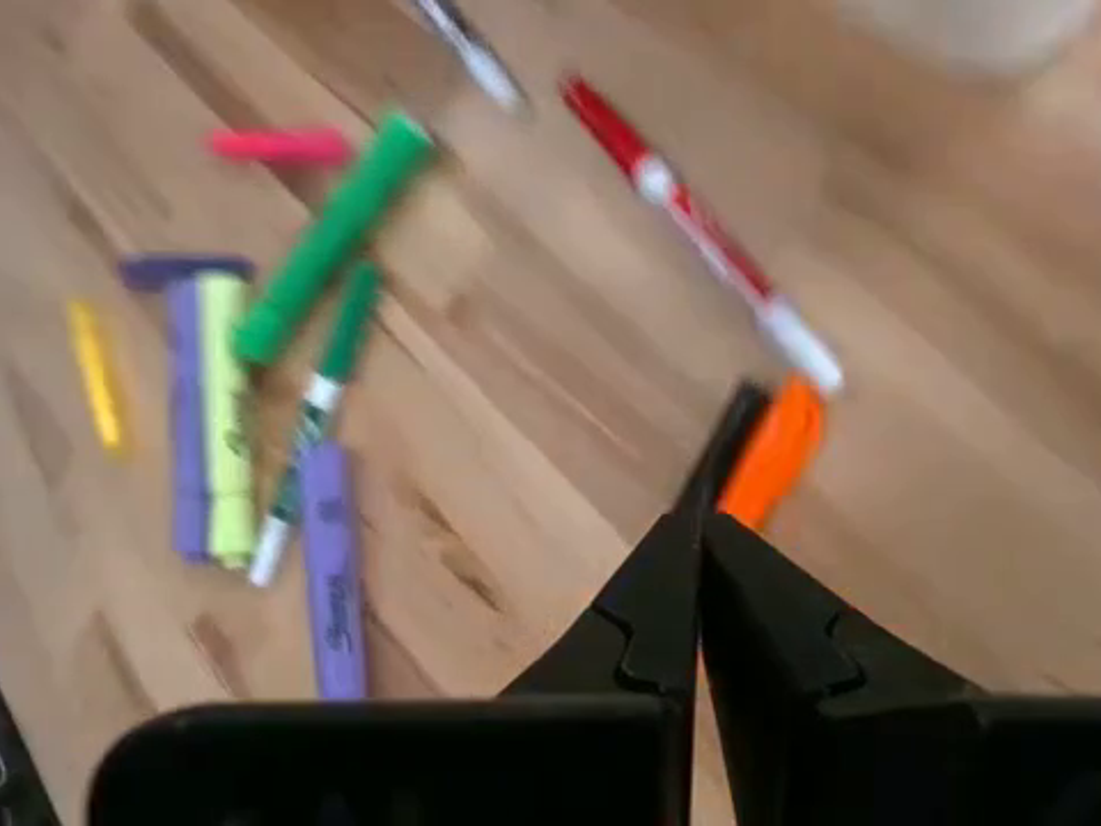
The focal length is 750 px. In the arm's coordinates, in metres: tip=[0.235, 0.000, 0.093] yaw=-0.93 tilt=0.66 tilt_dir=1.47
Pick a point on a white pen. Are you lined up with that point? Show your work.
White pen: at (475, 56)
Spot straight below the gripper: (866, 504)
Gap right in the picture ≈ -0.133 m
Gap up in the picture ≈ 0.159 m
Picture right, in the arm's axes = (cos(yaw), sin(yaw)) = (cos(-0.93), sin(-0.93)) = (0.598, -0.802)
Picture up, in the arm's axes = (-sin(yaw), cos(yaw)) = (0.802, 0.598)
Move = gap right · picture right + gap up · picture up = -0.133 · (0.598, -0.802) + 0.159 · (0.802, 0.598) = (0.048, 0.202) m
New position = tip + move = (0.235, 0.000) + (0.048, 0.202) = (0.283, 0.202) m
Length of the move = √(0.048² + 0.202²) = 0.208 m
Lined up (within 0.02 m)? 0.208 ≥ 0.02, so no
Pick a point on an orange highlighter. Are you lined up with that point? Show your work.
Orange highlighter: at (783, 443)
Spot straight below the gripper: (866, 504)
Gap right in the picture ≈ -0.020 m
Gap up in the picture ≈ 0.016 m
Picture right, in the arm's axes = (cos(yaw), sin(yaw)) = (cos(-0.93), sin(-0.93)) = (0.598, -0.802)
Picture up, in the arm's axes = (-sin(yaw), cos(yaw)) = (0.802, 0.598)
Move = gap right · picture right + gap up · picture up = -0.020 · (0.598, -0.802) + 0.016 · (0.802, 0.598) = (0.001, 0.026) m
New position = tip + move = (0.235, 0.000) + (0.001, 0.026) = (0.236, 0.026) m
Length of the move = √(0.001² + 0.026²) = 0.026 m
Lined up (within 0.02 m)? 0.026 ≥ 0.02, so no
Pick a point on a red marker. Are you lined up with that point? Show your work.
Red marker: at (659, 186)
Spot straight below the gripper: (866, 504)
Gap right in the picture ≈ -0.060 m
Gap up in the picture ≈ 0.098 m
Picture right, in the arm's axes = (cos(yaw), sin(yaw)) = (cos(-0.93), sin(-0.93)) = (0.598, -0.802)
Picture up, in the arm's axes = (-sin(yaw), cos(yaw)) = (0.802, 0.598)
Move = gap right · picture right + gap up · picture up = -0.060 · (0.598, -0.802) + 0.098 · (0.802, 0.598) = (0.043, 0.107) m
New position = tip + move = (0.235, 0.000) + (0.043, 0.107) = (0.278, 0.107) m
Length of the move = √(0.043² + 0.107²) = 0.115 m
Lined up (within 0.02 m)? 0.115 ≥ 0.02, so no
